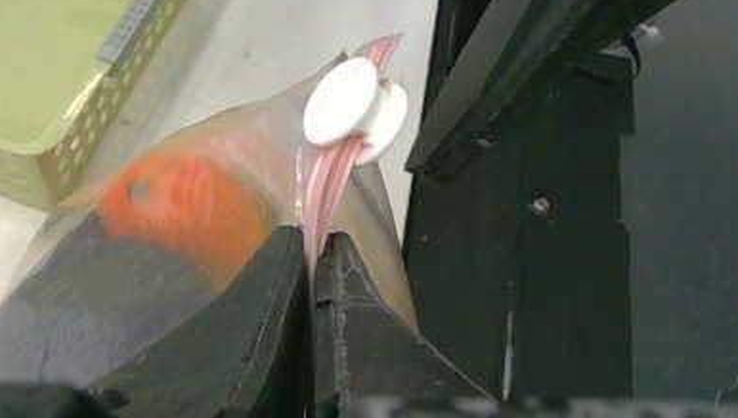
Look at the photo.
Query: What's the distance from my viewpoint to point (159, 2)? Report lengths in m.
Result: About 0.443 metres.
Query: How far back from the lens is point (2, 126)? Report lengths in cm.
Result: It's 47.6 centimetres away.
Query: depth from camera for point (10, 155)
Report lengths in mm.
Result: It's roughly 399 millimetres from the lens.
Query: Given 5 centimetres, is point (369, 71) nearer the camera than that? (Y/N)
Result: N.
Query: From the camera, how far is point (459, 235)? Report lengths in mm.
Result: It's about 487 millimetres away.
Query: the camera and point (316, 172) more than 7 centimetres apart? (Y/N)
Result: Y.
